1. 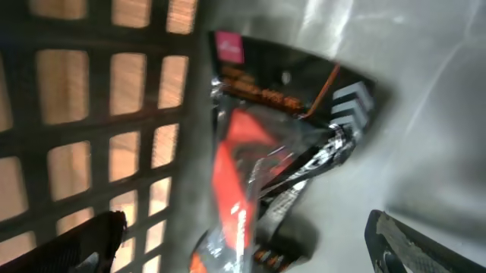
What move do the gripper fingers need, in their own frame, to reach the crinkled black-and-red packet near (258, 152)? Right 0.3 inches, up 0.6 inches, forward 1.1 inches.
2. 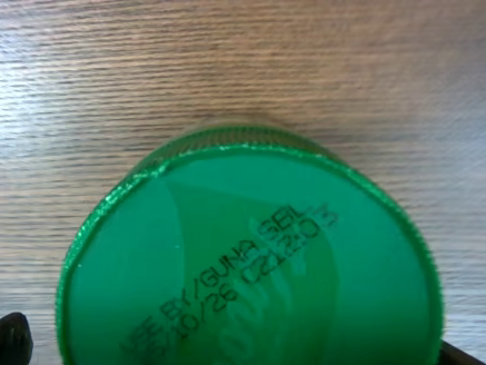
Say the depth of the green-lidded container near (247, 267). 2.5 inches.
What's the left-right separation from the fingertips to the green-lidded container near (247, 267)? Right 0.3 inches.
